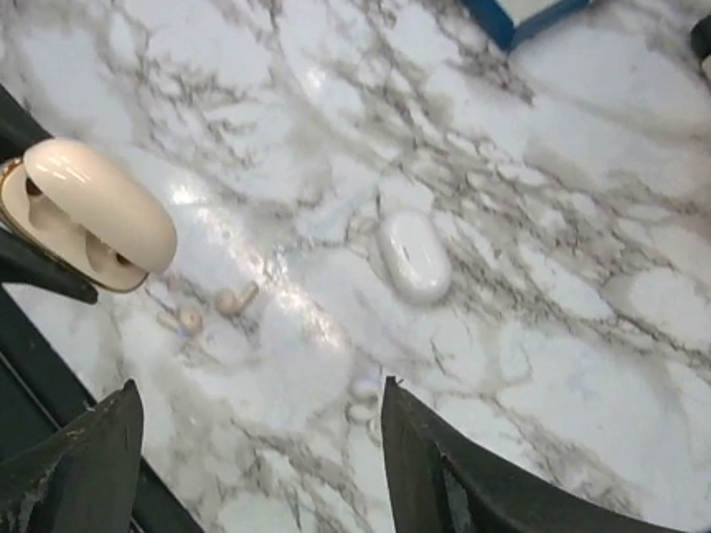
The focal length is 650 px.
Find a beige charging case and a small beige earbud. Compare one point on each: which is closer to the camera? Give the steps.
Beige charging case: at (60, 195), depth ≈ 17.9 cm
Small beige earbud: at (228, 302), depth ≈ 45.4 cm
Depths: 17.9 < 45.4
Answer: beige charging case
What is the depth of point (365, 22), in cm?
49.9
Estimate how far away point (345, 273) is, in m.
0.46
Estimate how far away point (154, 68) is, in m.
0.50
